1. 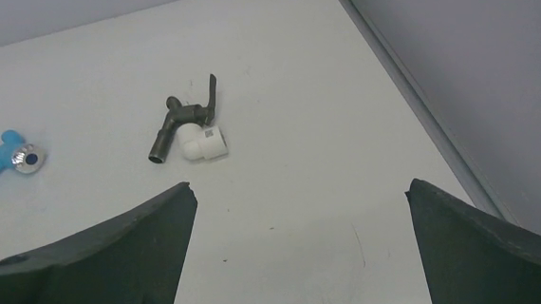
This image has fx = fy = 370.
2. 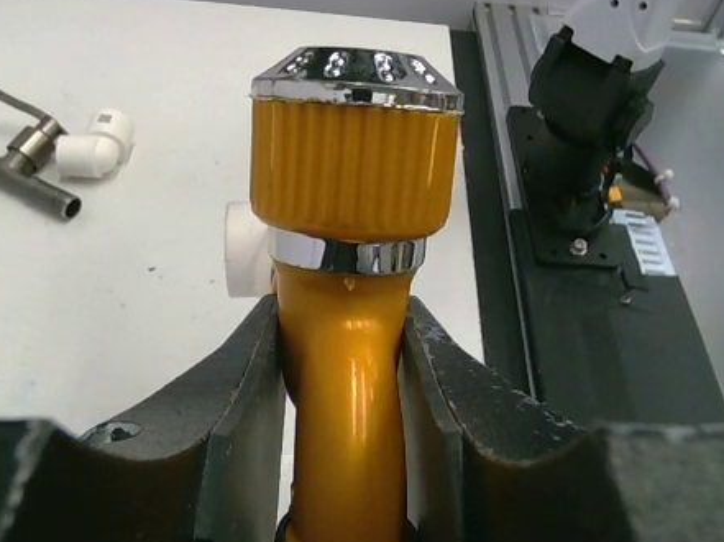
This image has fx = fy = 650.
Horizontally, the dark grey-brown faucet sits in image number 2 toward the left.
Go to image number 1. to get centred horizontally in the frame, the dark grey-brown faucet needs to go right.
